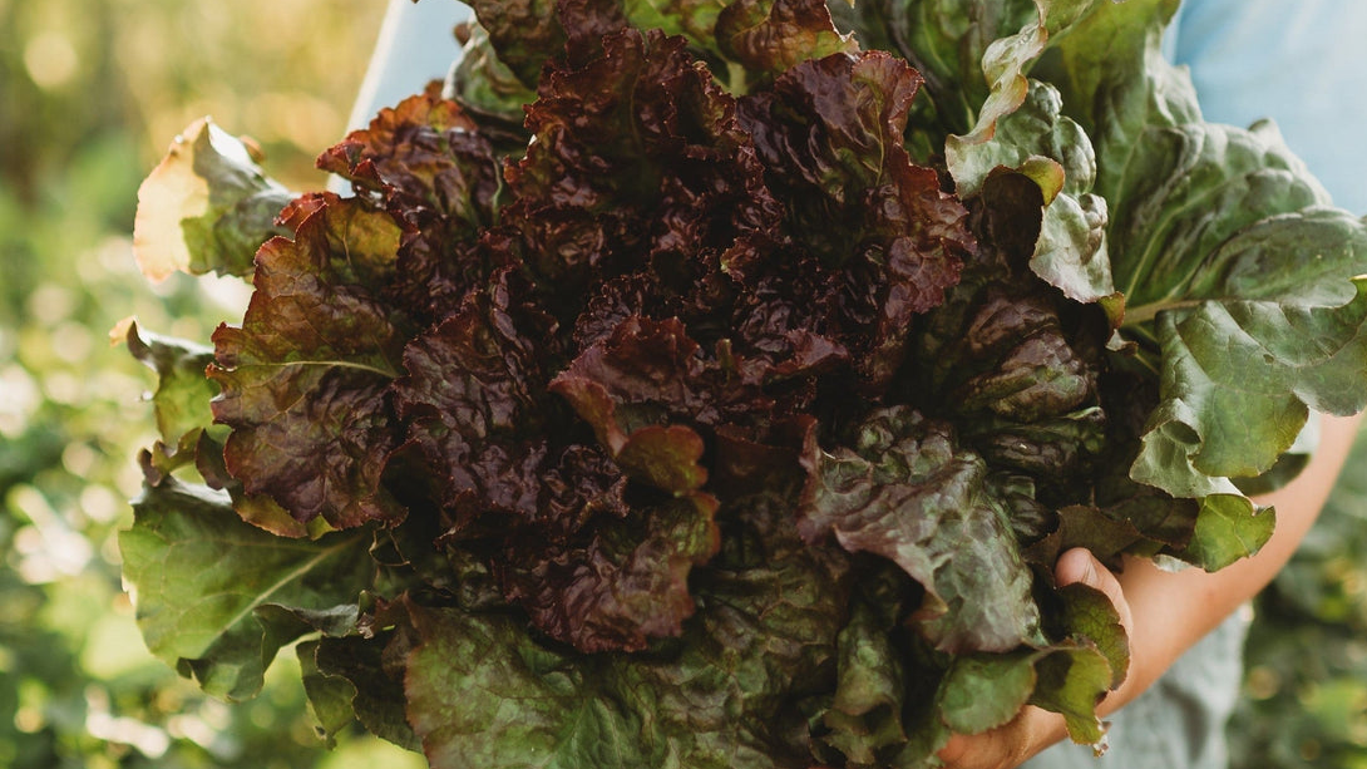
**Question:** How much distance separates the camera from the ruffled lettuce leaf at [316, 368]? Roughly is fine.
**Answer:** Somewhere near 61 cm.

